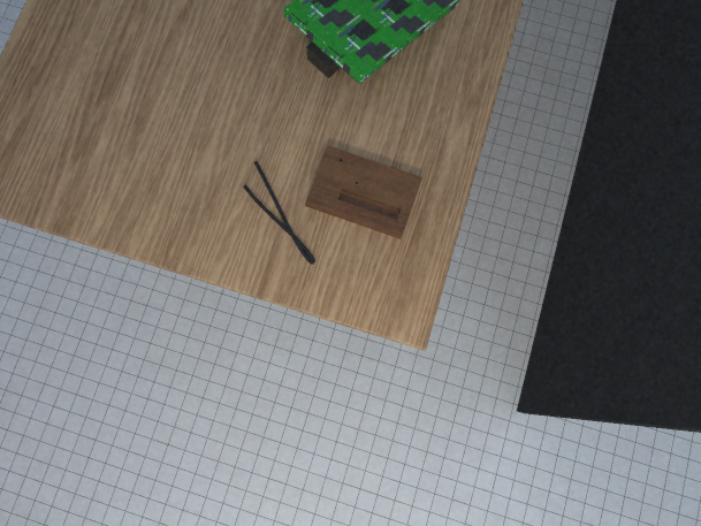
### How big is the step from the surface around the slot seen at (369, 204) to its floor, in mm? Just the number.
9

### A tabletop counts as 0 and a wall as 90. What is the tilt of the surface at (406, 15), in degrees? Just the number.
12

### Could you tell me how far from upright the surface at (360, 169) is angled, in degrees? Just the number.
90

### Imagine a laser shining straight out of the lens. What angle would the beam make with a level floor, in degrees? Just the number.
78

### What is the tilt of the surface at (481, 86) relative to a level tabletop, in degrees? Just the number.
0

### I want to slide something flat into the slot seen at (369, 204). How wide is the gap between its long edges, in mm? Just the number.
20

